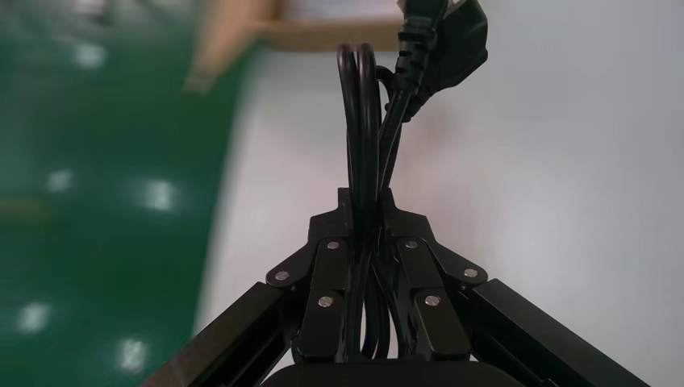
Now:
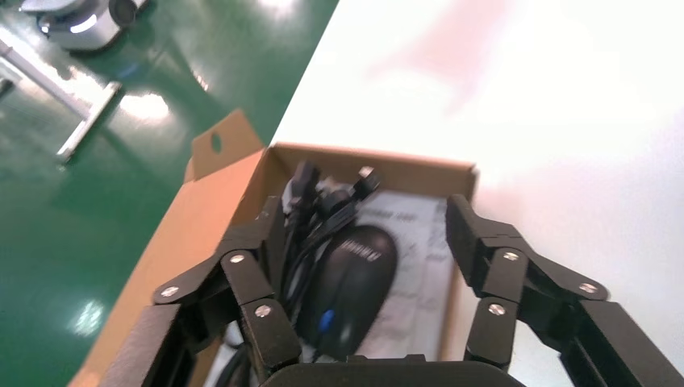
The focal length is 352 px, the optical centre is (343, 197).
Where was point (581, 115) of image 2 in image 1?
out of view
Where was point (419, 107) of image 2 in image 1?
out of view
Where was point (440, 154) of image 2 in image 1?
out of view
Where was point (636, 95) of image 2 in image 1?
out of view
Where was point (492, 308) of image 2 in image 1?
on the gripper
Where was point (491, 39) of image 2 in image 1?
out of view
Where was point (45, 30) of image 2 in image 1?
out of view
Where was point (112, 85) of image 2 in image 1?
out of view
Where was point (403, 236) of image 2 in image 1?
out of view
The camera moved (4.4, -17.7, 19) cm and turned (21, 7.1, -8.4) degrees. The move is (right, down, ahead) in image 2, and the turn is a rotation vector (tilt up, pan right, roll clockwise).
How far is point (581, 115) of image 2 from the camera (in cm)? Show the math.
Match in image 1: out of view, so can't triangulate
Depth by eye ≈ 31.8 cm
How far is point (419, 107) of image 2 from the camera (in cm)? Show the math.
Match in image 1: out of view, so can't triangulate
Depth by eye ≈ 34.7 cm
